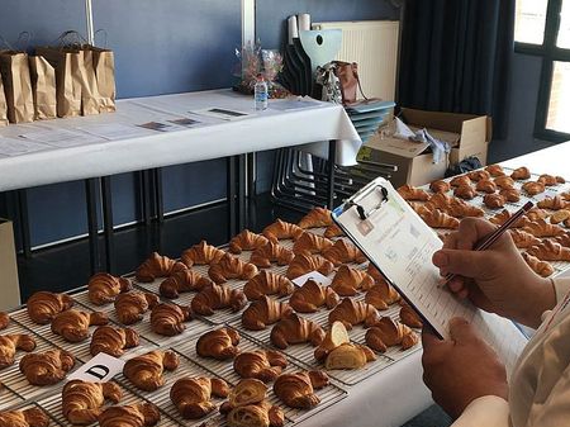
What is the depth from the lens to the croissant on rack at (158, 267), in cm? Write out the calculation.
Opposite edges: (138, 281), (188, 264)
Physical span parallel to the image plane ≈ 11.9 cm
Apparent span = √((188 − 138)² + (281 − 264)²) = 53 px
Focal length ≈ 750 px
Distance from the camera = focal length × physical span / apparent span = 750 × 11.9 / 53 = 168.4 cm
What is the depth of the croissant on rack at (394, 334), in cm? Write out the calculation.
Opposite edges: (364, 337), (418, 337)
Physical span parallel to the image plane ≈ 10.8 cm
Apparent span = 418 − 364 = 54 px
Distance from the camera = focal length × physical span / apparent span = 750 × 10.8 / 54 = 150.0 cm
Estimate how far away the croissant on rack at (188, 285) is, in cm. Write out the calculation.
Opposite edges: (159, 294), (210, 279)
Physical span parallel to the image plane ≈ 11.5 cm
Apparent span = √((210 − 159)² + (294 − 279)²) = 53 px
Distance from the camera = focal length × physical span / apparent span = 750 × 11.5 / 53 = 162.7 cm
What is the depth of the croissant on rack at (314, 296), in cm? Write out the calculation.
Opposite edges: (289, 303), (337, 293)
Physical span parallel to the image plane ≈ 10.6 cm
Apparent span = √((337 − 289)² + (303 − 293)²) = 49 px
Distance from the camera = focal length × physical span / apparent span = 750 × 10.6 / 49 = 162.2 cm
